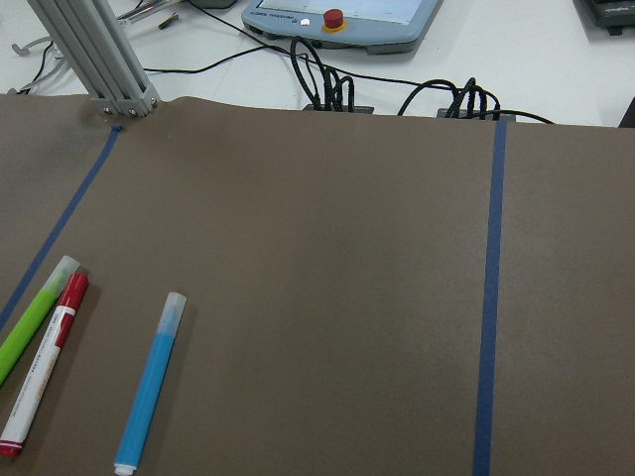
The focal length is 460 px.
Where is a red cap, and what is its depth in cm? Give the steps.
Location: (77, 282)
Edge pixels: (67, 305), (83, 273)
Size in the image = √((83 - 67)² + (305 - 273)²) = 36 px
Physical size ≈ 3.0 cm
Depth = focal length · physical size / size in the image = 460 · 3.0 / 36 = 38.3 cm
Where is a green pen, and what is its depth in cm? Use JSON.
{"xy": [38, 309], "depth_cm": 38.7}
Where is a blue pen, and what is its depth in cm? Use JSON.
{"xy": [131, 446], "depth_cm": 31.3}
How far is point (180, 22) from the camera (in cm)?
82.0
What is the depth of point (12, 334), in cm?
37.5
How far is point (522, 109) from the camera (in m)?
0.593
